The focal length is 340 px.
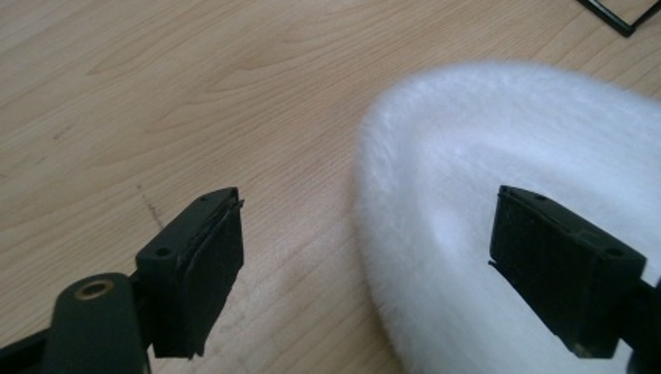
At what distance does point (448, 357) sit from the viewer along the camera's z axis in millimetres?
149

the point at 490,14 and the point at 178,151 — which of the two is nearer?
the point at 178,151

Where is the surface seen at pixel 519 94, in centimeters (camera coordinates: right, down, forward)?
(10.6, -5.2, 18.8)

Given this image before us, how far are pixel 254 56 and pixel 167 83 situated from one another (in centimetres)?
5.3

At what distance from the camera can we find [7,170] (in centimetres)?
18.2

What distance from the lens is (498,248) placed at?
97 millimetres

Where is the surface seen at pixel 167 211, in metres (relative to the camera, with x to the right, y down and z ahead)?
(-0.084, 0.012, 0.172)

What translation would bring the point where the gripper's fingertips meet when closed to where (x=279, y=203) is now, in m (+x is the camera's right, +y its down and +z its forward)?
(-0.036, 0.001, 0.059)

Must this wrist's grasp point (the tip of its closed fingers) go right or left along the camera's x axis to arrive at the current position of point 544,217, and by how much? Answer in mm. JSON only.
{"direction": "right", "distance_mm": 40}

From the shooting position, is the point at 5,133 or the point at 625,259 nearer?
the point at 625,259

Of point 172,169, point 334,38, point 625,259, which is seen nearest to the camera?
point 625,259

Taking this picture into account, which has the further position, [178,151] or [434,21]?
[434,21]

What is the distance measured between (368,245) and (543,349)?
0.09 metres

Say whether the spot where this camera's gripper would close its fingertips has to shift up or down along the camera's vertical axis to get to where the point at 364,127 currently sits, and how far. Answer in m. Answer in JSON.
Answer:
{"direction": "up", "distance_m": 0.040}

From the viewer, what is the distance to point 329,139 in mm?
182

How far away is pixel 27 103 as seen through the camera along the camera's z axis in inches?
7.66

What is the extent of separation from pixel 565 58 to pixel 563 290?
0.585 feet

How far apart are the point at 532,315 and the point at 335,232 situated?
0.10 metres

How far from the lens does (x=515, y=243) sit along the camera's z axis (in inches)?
3.50

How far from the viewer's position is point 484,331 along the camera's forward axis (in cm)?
15.2

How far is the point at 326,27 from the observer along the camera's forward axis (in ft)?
0.67

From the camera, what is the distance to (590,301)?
0.07 m

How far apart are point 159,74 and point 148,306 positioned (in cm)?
17.4

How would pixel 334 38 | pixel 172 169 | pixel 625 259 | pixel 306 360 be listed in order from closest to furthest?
pixel 625 259 < pixel 306 360 < pixel 172 169 < pixel 334 38

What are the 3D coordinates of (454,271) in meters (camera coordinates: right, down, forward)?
(0.059, 0.040, 0.160)

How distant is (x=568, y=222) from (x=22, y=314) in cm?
22.3

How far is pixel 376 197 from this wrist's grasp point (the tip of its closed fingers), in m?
0.06
